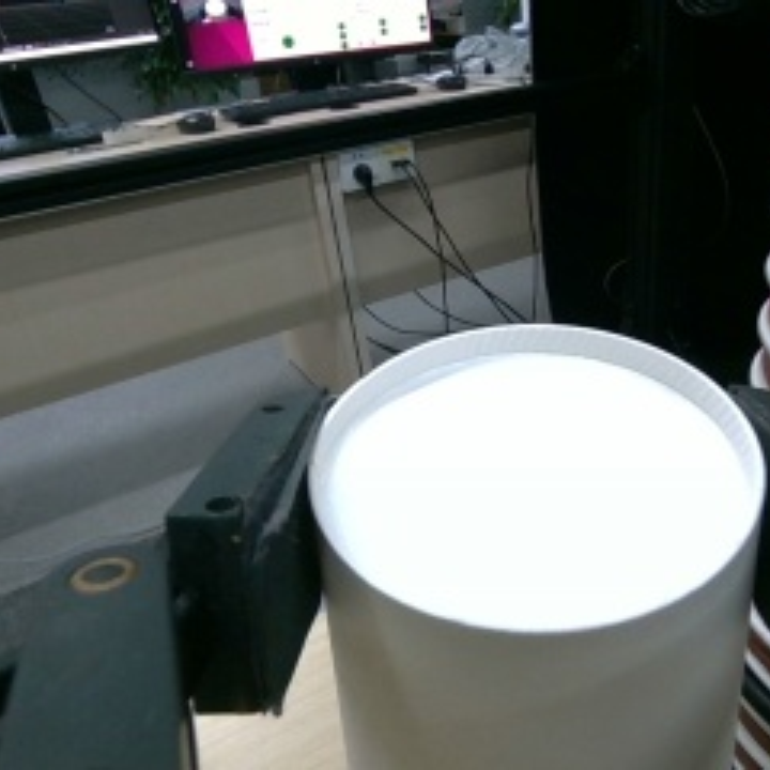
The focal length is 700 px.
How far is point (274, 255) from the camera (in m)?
1.42
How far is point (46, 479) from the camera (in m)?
1.66
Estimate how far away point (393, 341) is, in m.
2.00
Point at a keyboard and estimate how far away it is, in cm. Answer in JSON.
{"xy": [341, 94], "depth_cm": 150.0}
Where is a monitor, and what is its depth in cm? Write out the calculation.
Position in the image: (239, 36)
Opposite edges: (178, 36), (431, 36)
Size in the image = 431 - 178 = 253 px
Physical size: about 57.8 cm
Distance from the camera = focal length * physical size / size in the image = 700 * 57.8 / 253 = 159.9 cm
